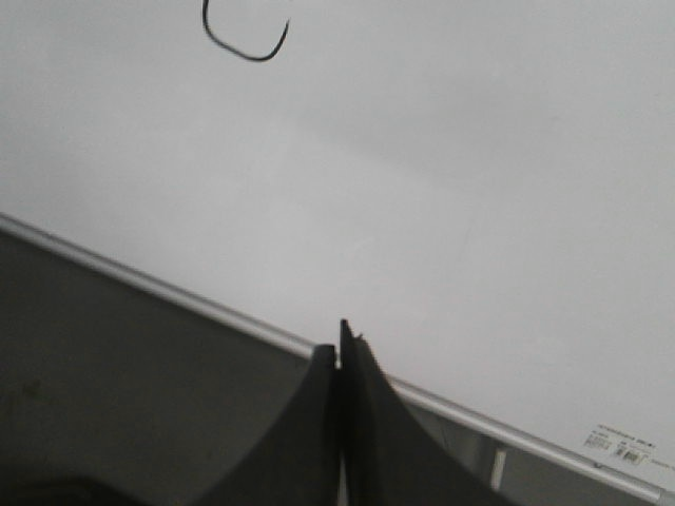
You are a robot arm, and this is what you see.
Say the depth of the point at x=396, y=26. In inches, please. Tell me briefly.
From the viewpoint of this photo, the point at x=396, y=26 is 12.9 in away.
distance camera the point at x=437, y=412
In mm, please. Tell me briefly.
The camera is separated from the point at x=437, y=412 by 461 mm.
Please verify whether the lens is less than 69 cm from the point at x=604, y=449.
yes
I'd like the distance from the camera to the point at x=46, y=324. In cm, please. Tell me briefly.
The point at x=46, y=324 is at a depth of 118.7 cm.
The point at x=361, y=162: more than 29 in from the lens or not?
no
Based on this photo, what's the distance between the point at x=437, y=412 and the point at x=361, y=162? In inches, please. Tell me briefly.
Going straight from the point at x=437, y=412 to the point at x=361, y=162 covers 9.3 in.
